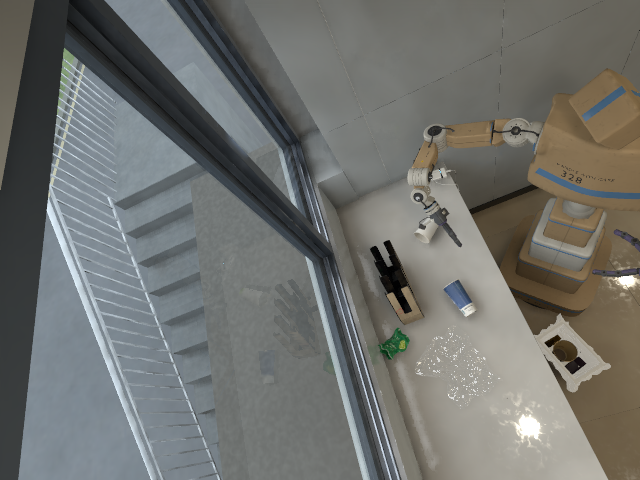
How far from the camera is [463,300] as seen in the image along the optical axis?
176.8cm

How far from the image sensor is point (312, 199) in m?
1.959

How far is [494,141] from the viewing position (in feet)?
4.726

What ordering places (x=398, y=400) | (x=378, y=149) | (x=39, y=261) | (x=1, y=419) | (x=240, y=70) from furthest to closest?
(x=378, y=149) > (x=398, y=400) > (x=240, y=70) > (x=39, y=261) > (x=1, y=419)

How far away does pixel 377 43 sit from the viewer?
140.5 centimetres

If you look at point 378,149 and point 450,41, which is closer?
point 450,41

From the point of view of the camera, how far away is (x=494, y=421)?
1.614m

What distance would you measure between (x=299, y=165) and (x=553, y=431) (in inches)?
64.06

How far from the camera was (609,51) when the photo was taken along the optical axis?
1.731m

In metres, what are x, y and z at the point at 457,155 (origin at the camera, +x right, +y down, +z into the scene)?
(0.753, -0.463, 2.133)

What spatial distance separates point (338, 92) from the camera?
1.554m

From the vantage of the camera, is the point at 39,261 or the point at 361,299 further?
the point at 361,299

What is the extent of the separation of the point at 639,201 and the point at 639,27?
2.836ft

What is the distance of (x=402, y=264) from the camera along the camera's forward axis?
79.12 inches

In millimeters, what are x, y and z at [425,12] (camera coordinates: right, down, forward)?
(365, -786, 1346)

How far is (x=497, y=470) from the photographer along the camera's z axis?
5.085 feet

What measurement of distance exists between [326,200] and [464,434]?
4.154 feet

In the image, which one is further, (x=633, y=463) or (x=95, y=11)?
(x=633, y=463)

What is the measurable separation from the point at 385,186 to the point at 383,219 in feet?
0.679

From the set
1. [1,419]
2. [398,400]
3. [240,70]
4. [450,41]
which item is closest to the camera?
[1,419]

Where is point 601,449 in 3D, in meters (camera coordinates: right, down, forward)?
(1.496, 1.114, 2.070)

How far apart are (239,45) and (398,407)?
171.2cm

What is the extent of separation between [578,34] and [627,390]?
6.068 feet
